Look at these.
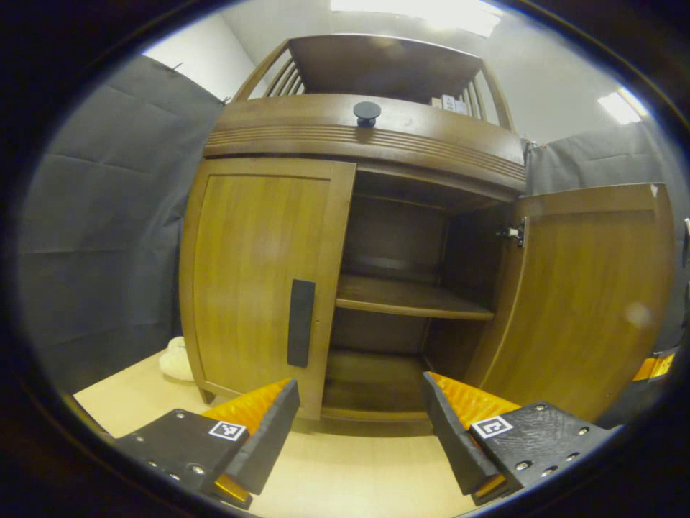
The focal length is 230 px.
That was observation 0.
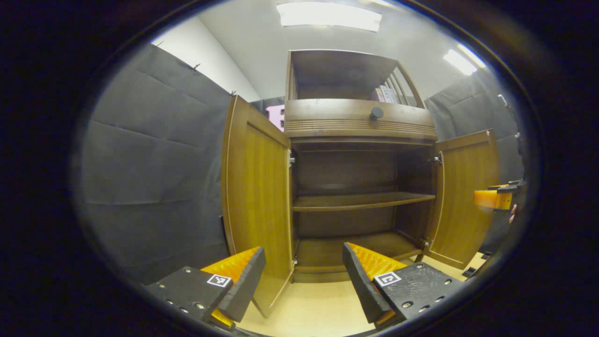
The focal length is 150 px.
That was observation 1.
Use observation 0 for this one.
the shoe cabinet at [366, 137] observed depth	31 cm.
